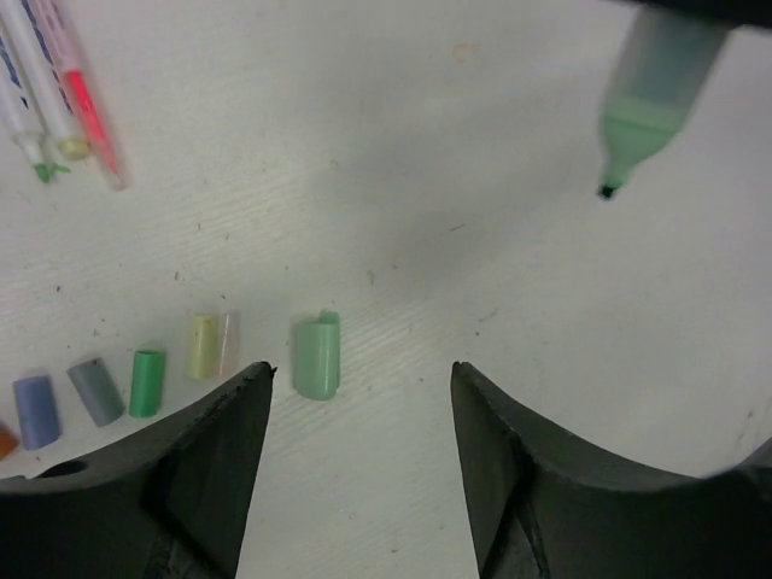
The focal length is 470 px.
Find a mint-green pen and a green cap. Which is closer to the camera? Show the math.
Mint-green pen: at (671, 51), depth ≈ 11.6 cm
Green cap: at (317, 355), depth ≈ 25.3 cm
Depths: 11.6 < 25.3
Answer: mint-green pen
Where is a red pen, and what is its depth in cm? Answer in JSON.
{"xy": [60, 42], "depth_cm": 21.0}
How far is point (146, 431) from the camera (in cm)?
9.2
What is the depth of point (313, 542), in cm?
25.7
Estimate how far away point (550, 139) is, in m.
0.309
